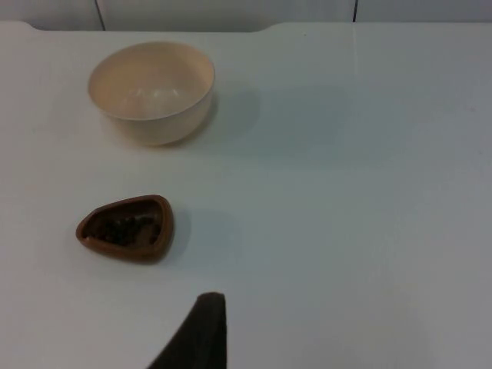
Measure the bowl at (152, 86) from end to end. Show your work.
Real size: about 13.7 cm
Opposite edges: (120, 50), (197, 127)
Size in the image = sqrt((197 - 120)^2 + (127 - 50)^2) = 109 px
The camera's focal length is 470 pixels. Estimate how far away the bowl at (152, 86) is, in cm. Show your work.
Depth = focal length * real size / size in the image = 470 * 13.7 / 109 = 59.1 cm
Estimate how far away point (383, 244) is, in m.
0.46
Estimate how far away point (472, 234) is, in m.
0.46
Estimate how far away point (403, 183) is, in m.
0.51
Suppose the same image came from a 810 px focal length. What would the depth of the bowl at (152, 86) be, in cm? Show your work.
Depth = focal length * real size / size in the image = 810 * 13.7 / 109 = 101.8 cm
